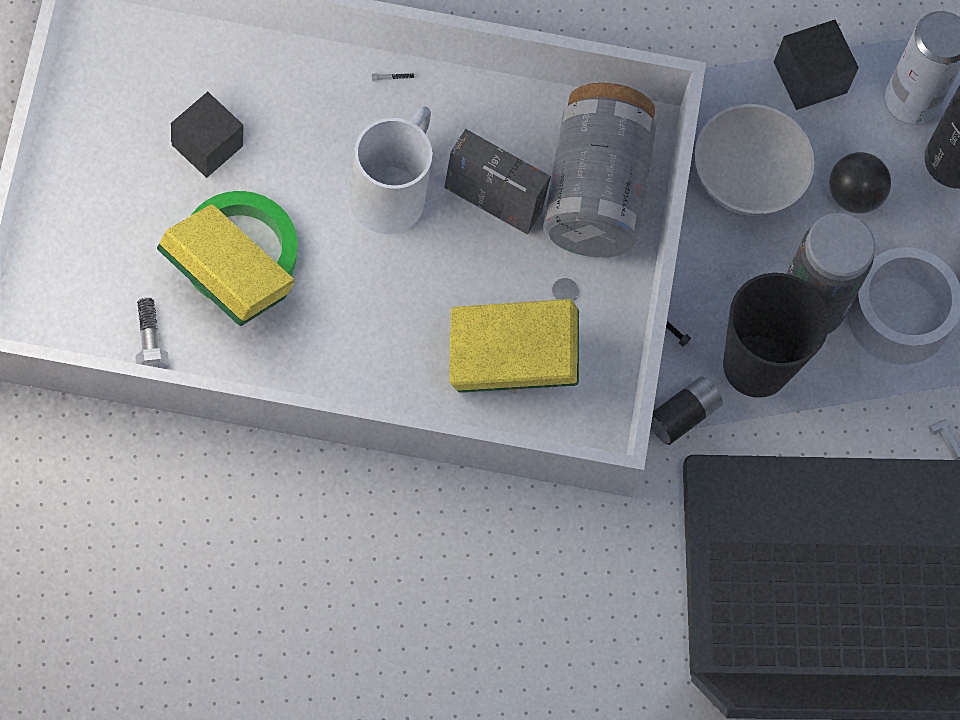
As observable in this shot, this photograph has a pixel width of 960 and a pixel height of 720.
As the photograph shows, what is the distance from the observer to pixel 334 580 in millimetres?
2540

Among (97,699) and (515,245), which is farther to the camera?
(515,245)

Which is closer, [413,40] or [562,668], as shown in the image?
[562,668]

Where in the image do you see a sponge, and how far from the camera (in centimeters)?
(514, 346), 257.8 centimeters

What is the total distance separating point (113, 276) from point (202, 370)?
12.0 cm

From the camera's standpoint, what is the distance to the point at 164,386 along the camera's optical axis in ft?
8.282

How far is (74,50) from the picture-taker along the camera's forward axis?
8.854ft

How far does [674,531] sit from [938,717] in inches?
13.01

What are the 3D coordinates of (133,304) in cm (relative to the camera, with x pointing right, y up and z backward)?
(-30.9, 5.0, -261.3)

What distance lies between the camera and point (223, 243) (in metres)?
2.576

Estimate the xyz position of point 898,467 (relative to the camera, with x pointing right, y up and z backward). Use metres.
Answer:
(0.373, -0.096, -2.610)

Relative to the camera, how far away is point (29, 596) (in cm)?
251.2

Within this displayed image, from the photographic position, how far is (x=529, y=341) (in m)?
2.576

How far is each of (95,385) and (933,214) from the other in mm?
790

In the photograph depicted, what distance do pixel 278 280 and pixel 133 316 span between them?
139 mm

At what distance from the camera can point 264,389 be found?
251.8 cm

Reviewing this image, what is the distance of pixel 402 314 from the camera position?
263.2 centimetres

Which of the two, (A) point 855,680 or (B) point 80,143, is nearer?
(A) point 855,680
